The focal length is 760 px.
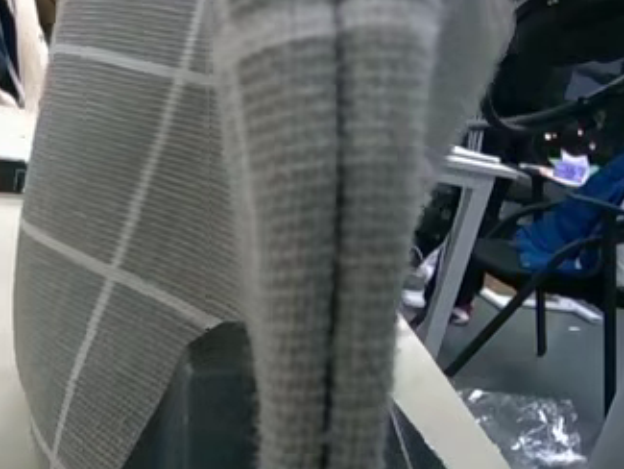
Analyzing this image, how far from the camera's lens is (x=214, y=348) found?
0.265 feet

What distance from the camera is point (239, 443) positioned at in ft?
0.220

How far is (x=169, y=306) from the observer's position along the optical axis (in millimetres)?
110

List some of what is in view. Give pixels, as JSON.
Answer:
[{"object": "folded grey fabric", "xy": [333, 222]}]

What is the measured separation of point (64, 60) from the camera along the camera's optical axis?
0.139 m

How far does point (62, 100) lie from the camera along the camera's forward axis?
13.7 cm

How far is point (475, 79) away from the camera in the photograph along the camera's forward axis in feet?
0.246

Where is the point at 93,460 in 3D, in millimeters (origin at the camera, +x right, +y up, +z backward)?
(-34, -36, -114)

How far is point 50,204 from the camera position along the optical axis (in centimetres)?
13.7

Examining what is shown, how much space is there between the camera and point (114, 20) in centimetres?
13.2

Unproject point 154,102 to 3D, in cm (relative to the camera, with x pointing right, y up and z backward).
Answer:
(-2.6, 2.1, -12.3)
